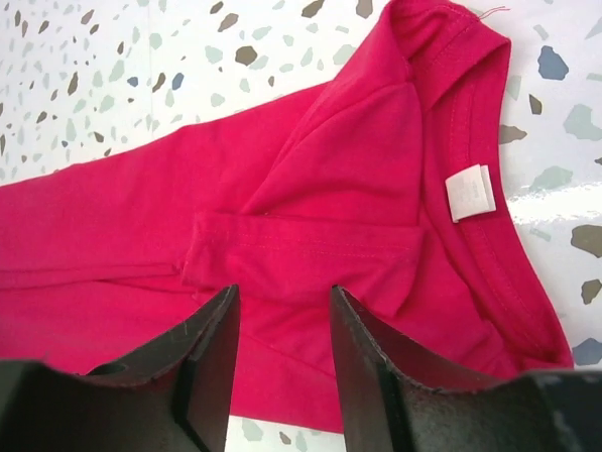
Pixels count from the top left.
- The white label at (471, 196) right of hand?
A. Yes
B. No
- A.
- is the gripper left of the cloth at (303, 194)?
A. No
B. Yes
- B.
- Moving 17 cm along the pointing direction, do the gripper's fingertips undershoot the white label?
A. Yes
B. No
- B.
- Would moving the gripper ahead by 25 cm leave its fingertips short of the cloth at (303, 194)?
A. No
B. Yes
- A.
